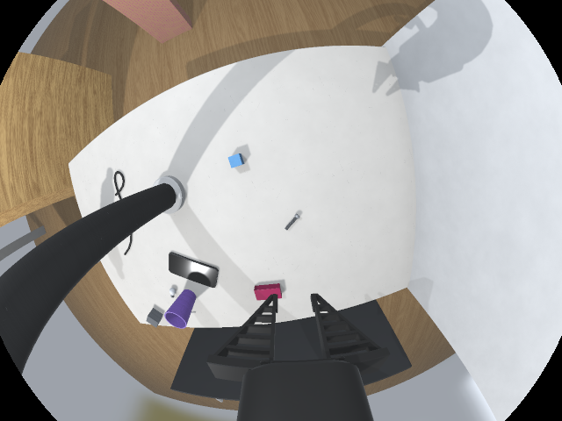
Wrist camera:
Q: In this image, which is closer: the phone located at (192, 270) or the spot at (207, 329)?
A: the phone located at (192, 270)
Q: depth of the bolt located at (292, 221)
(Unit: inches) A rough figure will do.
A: roughly 16 inches
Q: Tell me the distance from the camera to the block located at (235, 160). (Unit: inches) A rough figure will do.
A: roughly 14 inches
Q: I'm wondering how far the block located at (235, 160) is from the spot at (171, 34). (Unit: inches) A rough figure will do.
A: roughly 53 inches
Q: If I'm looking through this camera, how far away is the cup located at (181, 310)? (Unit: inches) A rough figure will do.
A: roughly 16 inches
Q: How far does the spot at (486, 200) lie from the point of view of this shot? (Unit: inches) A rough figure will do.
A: roughly 7 inches
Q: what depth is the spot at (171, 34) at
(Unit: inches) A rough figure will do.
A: roughly 30 inches
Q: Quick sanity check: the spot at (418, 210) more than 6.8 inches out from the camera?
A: yes
